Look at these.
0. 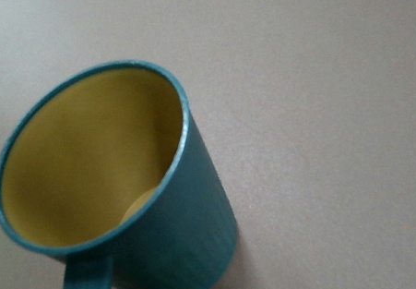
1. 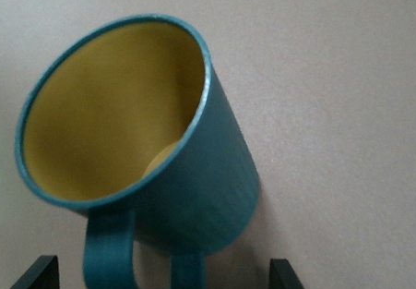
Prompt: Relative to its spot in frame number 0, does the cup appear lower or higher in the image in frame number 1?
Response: Higher

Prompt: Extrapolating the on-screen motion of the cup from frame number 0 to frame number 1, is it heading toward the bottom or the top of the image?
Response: The top

